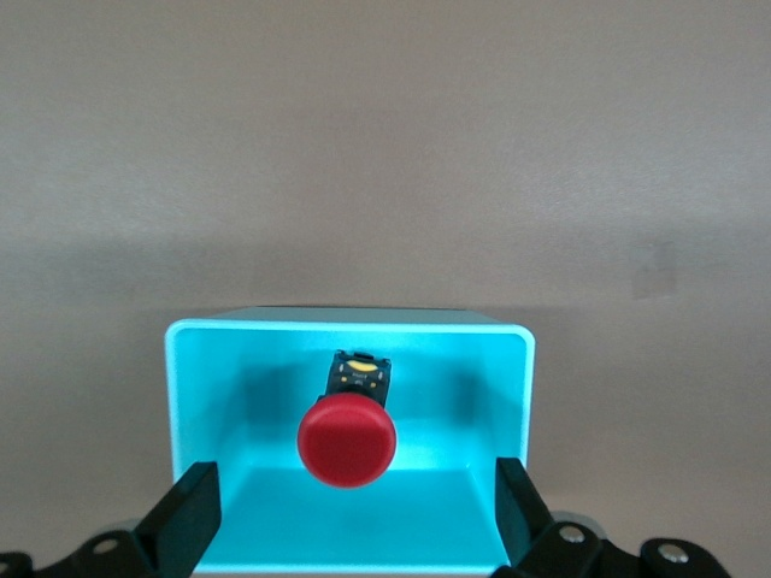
Teleop here, how wide is the red button so I can set the jaws?
[A] 2.5 cm [B] 1.2 cm [C] 1.7 cm [D] 3.7 cm
[D] 3.7 cm

Find the depth of the red button.
[A] 17.5 cm [B] 8.9 cm [C] 12.5 cm
[A] 17.5 cm

